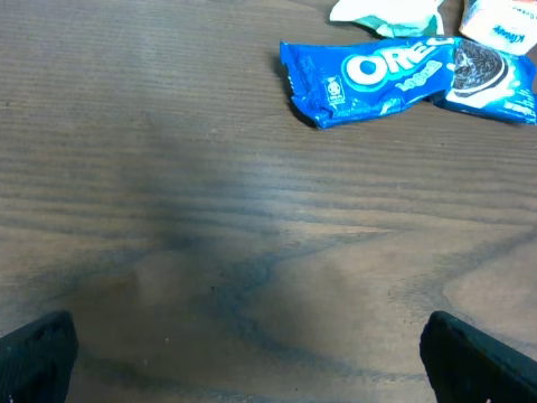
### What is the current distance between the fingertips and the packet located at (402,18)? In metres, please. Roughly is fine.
0.25

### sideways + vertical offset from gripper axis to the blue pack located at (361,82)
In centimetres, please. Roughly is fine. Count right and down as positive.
(+7, -4)

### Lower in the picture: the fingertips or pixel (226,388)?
pixel (226,388)

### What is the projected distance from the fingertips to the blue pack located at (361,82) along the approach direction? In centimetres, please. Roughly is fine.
16

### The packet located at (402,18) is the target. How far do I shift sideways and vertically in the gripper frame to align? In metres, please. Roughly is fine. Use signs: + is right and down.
(+0.11, -0.08)

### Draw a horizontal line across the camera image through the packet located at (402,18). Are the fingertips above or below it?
below

